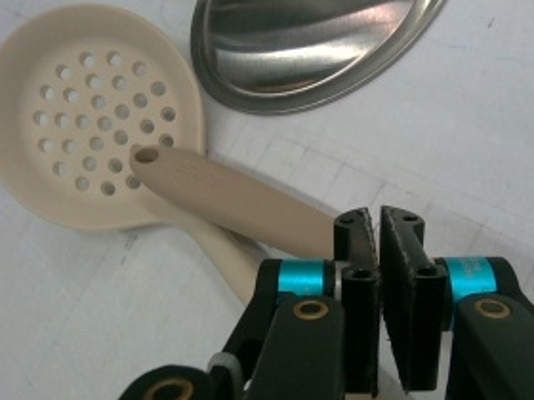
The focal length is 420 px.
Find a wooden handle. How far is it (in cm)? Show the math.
Location: (205, 185)
Opposite edges: (224, 225), (245, 176)
Size in the image = √((245 - 224)² + (225 - 176)²) = 53 px
Real size ≈ 2.2 cm
Distance = focal length · real size / size in the image = 420 · 2.2 / 53 = 17.4 cm
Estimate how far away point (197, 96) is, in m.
0.188
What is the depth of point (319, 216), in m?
0.148
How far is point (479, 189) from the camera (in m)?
0.139
